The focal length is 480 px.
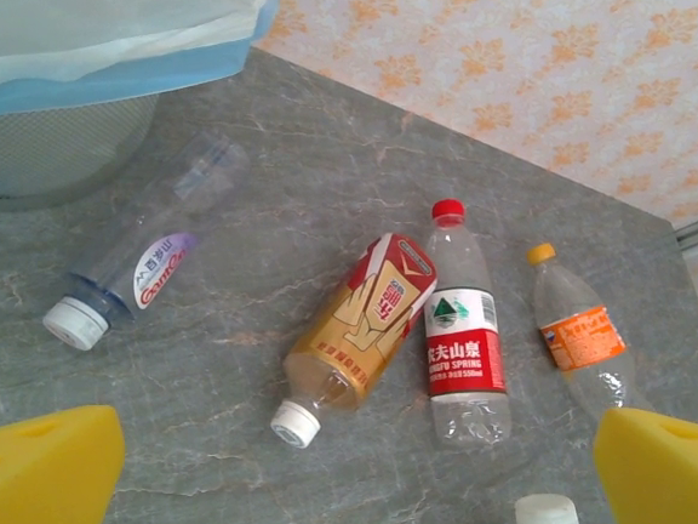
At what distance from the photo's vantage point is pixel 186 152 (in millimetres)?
356

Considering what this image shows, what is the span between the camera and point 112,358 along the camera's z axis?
317 millimetres

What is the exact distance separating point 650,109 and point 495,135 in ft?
0.613

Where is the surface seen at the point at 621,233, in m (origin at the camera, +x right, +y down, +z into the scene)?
(0.410, -0.043, 0.710)

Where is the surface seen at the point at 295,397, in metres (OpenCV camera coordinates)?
(-0.037, 0.093, 0.330)

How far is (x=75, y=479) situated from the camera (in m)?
0.081

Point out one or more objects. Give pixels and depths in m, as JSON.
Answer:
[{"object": "purple-labelled bottle", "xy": [139, 275], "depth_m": 0.295}]

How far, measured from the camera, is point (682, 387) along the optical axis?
0.627 meters

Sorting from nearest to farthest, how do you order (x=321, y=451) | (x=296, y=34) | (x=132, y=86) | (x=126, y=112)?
(x=132, y=86), (x=126, y=112), (x=321, y=451), (x=296, y=34)

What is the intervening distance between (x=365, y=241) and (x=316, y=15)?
23.4 centimetres

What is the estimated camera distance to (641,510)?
81 mm

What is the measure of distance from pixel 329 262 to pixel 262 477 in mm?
183

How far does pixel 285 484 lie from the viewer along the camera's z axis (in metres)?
0.340

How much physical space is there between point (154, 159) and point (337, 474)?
287 mm

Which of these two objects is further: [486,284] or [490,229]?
[490,229]

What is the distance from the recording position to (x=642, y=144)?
63.6cm

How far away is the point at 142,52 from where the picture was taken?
21.3cm

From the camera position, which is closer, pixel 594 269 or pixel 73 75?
pixel 73 75
